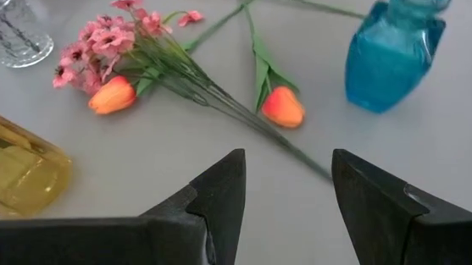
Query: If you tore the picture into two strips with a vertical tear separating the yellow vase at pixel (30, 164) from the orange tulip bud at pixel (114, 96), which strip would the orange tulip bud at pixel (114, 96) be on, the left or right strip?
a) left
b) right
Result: b
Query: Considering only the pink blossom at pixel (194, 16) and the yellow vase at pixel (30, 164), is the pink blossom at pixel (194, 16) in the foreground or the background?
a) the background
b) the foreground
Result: a
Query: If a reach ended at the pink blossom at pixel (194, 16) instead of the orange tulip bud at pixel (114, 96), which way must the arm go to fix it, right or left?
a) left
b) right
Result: a
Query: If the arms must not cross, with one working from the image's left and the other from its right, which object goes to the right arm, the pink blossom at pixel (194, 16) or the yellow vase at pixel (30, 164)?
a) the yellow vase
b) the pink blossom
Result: b
